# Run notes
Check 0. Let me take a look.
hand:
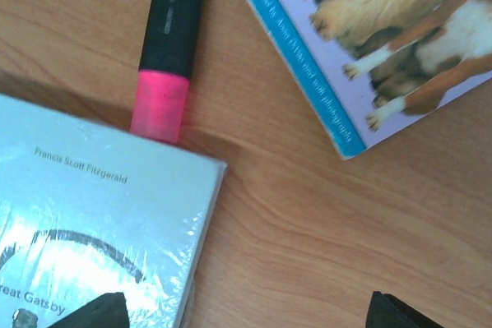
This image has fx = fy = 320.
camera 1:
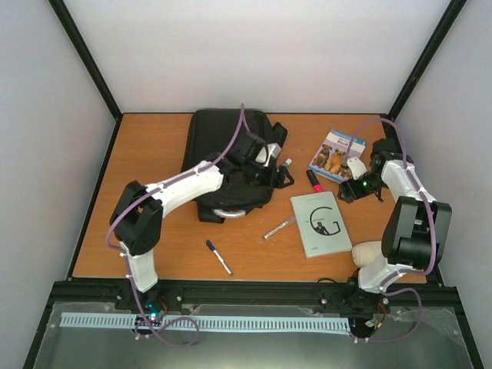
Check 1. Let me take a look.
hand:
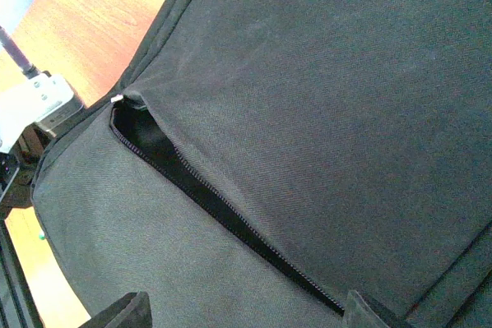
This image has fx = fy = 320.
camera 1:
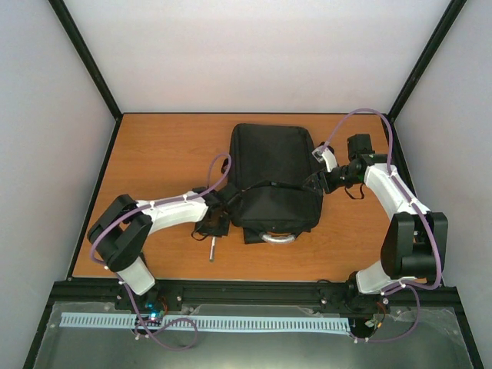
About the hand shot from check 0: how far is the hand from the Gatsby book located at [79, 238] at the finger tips 115 mm
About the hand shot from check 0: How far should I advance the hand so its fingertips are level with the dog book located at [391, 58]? 96 mm
